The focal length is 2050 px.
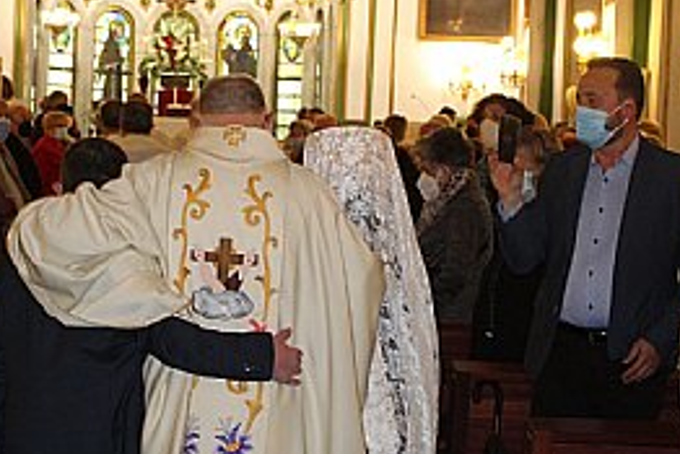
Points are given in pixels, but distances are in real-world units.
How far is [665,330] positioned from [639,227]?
36cm

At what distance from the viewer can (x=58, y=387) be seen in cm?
567

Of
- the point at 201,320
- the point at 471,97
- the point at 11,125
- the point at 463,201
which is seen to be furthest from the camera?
the point at 471,97

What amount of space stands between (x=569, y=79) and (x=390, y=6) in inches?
340

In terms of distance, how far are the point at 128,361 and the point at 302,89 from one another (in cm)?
2881

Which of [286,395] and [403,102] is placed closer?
[286,395]

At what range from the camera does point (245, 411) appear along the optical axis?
5.47m

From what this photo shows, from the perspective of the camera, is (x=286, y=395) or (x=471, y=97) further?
(x=471, y=97)

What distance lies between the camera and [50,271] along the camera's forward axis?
541cm

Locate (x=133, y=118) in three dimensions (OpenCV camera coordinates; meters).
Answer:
(-1.44, -0.76, 14.26)

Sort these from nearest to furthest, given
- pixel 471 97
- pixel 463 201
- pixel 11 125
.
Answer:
pixel 463 201 → pixel 11 125 → pixel 471 97

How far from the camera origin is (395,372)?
6296mm

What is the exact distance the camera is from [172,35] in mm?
35060

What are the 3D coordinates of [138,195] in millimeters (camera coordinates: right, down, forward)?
(-539, -83, 5465)

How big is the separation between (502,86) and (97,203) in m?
25.5

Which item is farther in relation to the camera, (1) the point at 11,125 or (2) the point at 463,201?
(1) the point at 11,125

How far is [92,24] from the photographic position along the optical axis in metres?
34.5

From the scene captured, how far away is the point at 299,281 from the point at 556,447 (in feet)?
3.92

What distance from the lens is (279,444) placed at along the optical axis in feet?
18.0

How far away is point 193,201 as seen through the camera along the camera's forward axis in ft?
17.9

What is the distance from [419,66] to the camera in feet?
102

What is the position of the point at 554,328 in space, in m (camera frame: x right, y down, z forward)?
(0.74, 0.35, 7.20)

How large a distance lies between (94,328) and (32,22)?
27.3 meters
